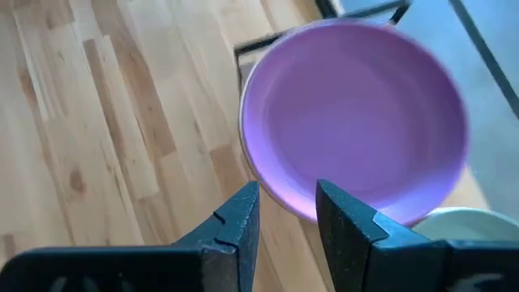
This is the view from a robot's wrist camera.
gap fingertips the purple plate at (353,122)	163mm
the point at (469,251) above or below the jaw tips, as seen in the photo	below
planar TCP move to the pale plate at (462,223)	right by 179mm, down by 101mm
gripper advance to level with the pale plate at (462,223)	112mm
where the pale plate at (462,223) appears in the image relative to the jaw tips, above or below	below
